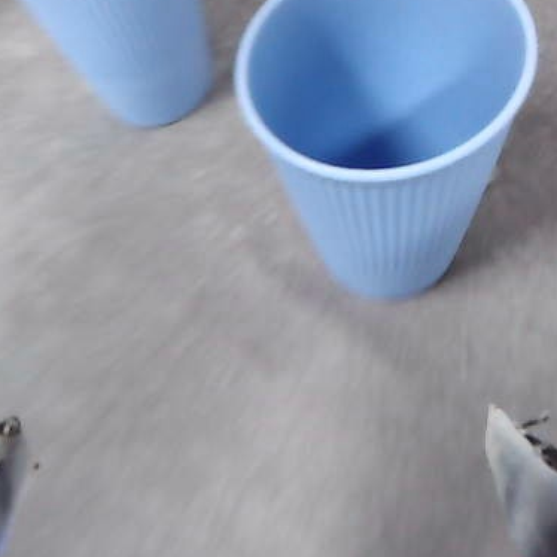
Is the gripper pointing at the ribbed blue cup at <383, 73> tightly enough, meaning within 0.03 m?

no

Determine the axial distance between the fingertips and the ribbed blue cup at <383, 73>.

~13.8 cm

